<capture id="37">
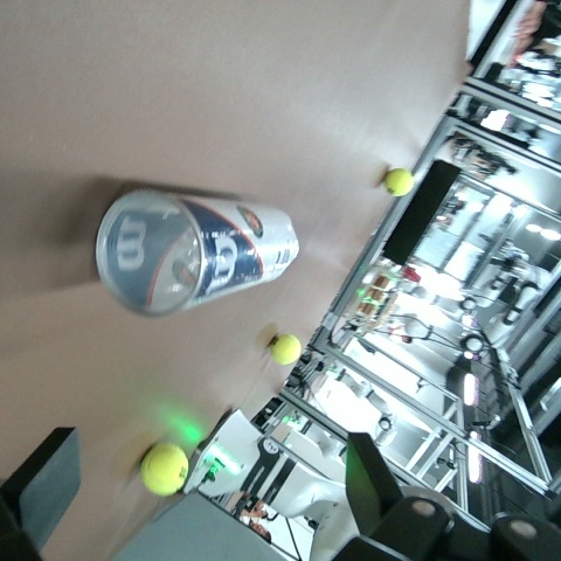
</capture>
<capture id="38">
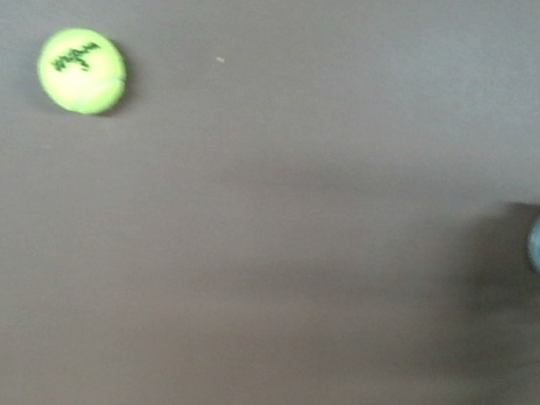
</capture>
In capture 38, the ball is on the left.
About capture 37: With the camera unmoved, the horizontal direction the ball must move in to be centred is right.
